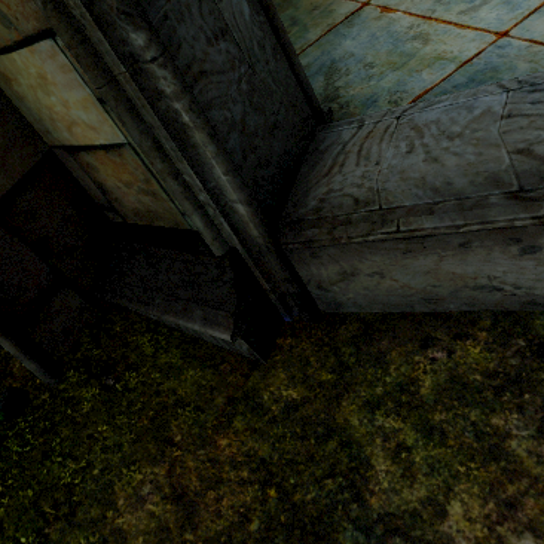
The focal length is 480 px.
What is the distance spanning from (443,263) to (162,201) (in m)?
1.11

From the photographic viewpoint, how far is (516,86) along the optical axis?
5.89 ft

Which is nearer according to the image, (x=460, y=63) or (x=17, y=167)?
(x=17, y=167)

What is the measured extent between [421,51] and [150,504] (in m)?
2.54

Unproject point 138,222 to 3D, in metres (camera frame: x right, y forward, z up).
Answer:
(-0.66, 2.26, 0.25)

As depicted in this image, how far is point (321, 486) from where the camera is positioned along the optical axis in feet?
5.82

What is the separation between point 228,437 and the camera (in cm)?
198

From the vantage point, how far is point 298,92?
1992 mm

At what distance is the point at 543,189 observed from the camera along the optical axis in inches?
59.8

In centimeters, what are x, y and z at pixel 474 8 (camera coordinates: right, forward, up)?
(108, 261, 143)

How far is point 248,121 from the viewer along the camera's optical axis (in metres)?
1.69

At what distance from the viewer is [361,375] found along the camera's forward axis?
78.3 inches

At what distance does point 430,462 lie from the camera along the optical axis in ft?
5.64

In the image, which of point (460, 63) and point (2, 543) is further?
point (460, 63)

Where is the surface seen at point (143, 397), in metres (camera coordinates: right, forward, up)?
(-0.59, 2.15, -0.56)

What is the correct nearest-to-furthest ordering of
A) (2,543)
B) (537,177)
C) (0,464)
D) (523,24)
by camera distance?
(537,177) → (2,543) → (0,464) → (523,24)

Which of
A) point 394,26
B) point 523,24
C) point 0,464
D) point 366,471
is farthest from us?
point 394,26

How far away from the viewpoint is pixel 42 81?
1.63m

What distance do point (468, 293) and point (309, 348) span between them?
66cm

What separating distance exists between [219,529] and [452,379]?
0.99 meters

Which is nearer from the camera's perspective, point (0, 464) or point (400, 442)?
point (400, 442)

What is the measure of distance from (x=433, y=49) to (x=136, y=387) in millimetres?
2293

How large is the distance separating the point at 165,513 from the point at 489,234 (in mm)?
1506
